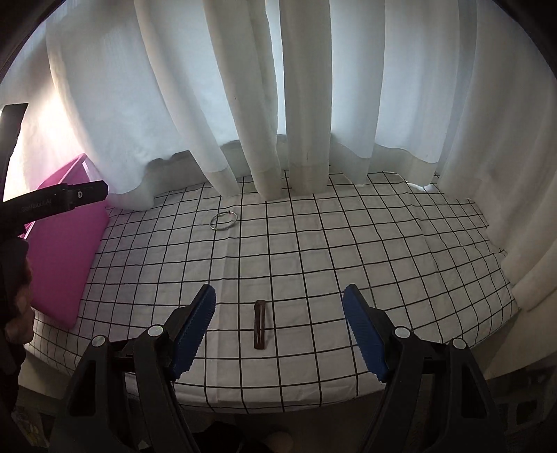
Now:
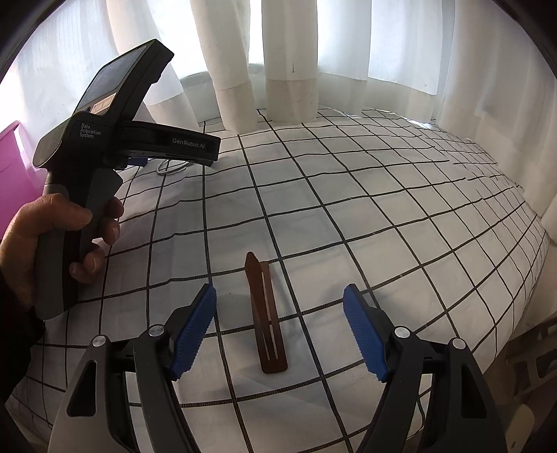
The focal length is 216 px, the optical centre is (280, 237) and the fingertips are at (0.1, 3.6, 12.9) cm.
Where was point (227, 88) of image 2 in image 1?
[258, 172]
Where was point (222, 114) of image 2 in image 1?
[255, 186]
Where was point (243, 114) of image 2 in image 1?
[270, 189]
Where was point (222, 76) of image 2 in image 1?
[255, 163]
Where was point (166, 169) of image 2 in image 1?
[216, 225]
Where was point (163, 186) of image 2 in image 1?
[214, 240]
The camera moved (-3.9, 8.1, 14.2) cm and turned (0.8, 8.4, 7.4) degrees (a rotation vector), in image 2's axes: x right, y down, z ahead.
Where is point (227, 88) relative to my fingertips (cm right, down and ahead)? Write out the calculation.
Same point in image 1: (258, 172)
Lens distortion: too large to triangulate
Estimated depth ~ 20.8 cm
Right of the camera ~ -6.4 cm
Down from the camera ~ -17.9 cm
From the fingertips = (right, down, depth) - fingertips = (-6.4, -17.9, 20.8) - (0.1, 3.6, 12.9) = (-6.5, -21.5, 7.9) cm
Would the fingertips close on that exact spot? no
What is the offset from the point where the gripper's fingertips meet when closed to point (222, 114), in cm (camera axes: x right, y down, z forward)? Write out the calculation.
Same point in image 1: (255, 186)
Lens distortion: too large to triangulate
Estimated depth ~ 24.4 cm
Right of the camera ~ -7.7 cm
Down from the camera ~ -16.1 cm
From the fingertips = (right, down, depth) - fingertips = (-7.7, -16.1, 24.4) - (0.1, 3.6, 12.9) = (-7.8, -19.7, 11.5) cm
Would the fingertips close on that exact spot? no
